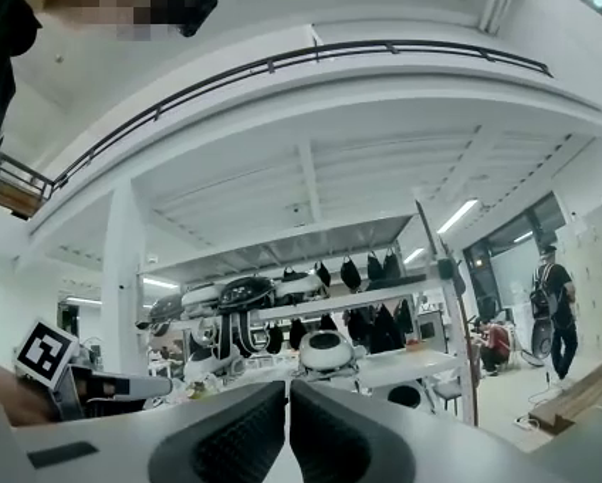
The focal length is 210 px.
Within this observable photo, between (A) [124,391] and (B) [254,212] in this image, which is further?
(B) [254,212]

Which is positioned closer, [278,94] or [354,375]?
[354,375]

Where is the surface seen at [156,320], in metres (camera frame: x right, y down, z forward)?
(-0.936, 0.481, 1.158)

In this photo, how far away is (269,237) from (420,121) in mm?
1557

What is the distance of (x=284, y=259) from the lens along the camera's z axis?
161.3cm

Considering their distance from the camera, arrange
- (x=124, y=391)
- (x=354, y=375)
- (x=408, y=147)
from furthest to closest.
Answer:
(x=408, y=147) → (x=354, y=375) → (x=124, y=391)

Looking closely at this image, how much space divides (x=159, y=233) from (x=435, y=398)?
3.343 metres

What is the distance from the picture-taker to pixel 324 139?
1.894 m

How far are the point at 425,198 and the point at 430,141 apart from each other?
129.5cm

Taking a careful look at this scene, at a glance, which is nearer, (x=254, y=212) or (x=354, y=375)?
(x=354, y=375)

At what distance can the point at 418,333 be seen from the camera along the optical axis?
136.4cm

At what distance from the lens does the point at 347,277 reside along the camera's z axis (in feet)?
5.205

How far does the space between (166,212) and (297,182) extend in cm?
161.1

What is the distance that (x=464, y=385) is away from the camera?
2.568 ft

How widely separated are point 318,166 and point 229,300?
1701mm

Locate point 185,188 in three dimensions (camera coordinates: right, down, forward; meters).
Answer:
(-1.194, -0.589, 2.096)

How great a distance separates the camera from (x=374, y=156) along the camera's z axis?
2198 mm

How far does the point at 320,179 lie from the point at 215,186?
114.7 cm

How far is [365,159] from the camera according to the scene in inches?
87.53

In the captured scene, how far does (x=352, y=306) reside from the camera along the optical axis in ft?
3.391

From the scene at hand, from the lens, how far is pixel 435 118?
1518 millimetres

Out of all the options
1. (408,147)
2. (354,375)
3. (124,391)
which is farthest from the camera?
(408,147)

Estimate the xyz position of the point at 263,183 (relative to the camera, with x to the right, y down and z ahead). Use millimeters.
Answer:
(-403, -632, 2331)
